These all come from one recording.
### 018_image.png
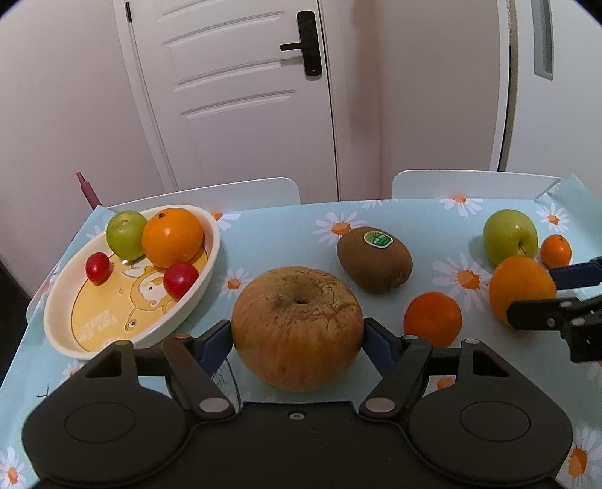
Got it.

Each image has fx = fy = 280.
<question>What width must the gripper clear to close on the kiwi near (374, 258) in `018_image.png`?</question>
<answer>About 4.7 cm across.</answer>
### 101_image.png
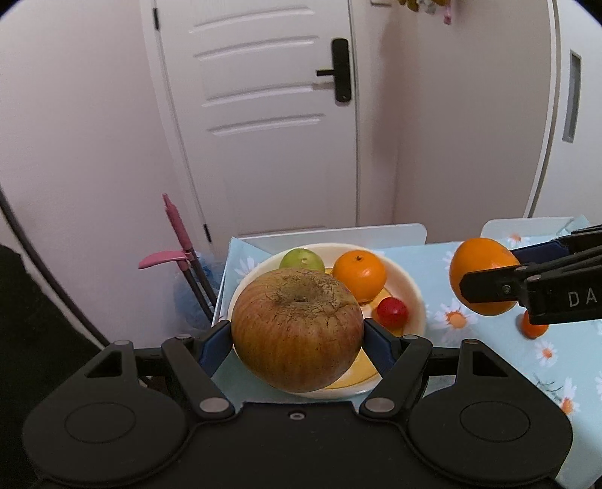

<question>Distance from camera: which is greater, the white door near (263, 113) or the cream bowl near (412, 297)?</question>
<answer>Probably the white door.</answer>
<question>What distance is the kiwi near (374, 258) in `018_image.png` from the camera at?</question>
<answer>19.2 cm, roughly.</answer>
